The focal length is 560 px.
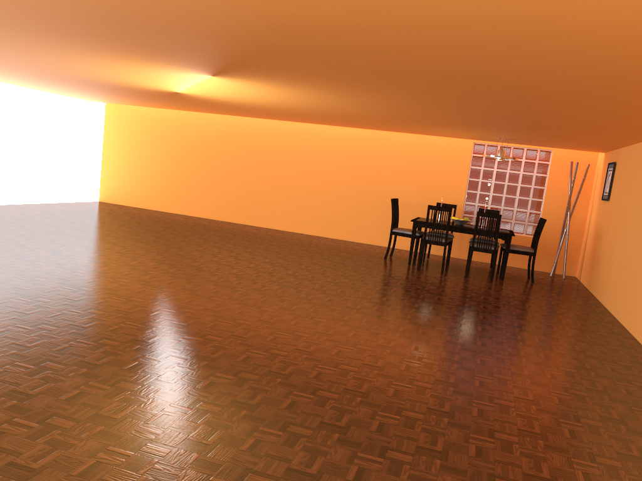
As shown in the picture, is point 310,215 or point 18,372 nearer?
point 18,372

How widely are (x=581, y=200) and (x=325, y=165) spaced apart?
3.74m

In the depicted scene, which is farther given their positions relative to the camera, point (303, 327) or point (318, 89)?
point (318, 89)

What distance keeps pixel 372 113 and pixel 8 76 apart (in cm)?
439

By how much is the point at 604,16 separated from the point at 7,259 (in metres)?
4.69

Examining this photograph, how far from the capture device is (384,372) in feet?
10.2

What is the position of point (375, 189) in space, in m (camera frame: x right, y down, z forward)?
(0.84, -0.78, 8.54)

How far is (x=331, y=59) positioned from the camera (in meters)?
3.22

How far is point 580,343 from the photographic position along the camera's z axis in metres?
4.27

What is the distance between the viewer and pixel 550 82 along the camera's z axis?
10.2ft

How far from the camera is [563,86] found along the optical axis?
316 cm

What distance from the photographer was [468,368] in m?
3.37

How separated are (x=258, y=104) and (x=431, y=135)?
266 cm

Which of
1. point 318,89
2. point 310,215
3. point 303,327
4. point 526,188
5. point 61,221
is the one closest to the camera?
point 303,327

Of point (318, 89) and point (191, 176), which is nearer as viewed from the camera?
point (318, 89)

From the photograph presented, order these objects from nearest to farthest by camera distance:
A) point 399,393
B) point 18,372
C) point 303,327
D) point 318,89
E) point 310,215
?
point 18,372
point 399,393
point 303,327
point 318,89
point 310,215

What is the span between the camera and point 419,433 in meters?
2.43

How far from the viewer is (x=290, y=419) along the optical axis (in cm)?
241

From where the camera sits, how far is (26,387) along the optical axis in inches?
94.8

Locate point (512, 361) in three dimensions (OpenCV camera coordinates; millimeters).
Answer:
(1243, 788, 3609)

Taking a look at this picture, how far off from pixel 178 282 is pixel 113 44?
1943 millimetres

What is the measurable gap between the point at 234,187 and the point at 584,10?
772 centimetres

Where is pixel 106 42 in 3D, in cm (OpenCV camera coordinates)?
(-137, -127, 356)
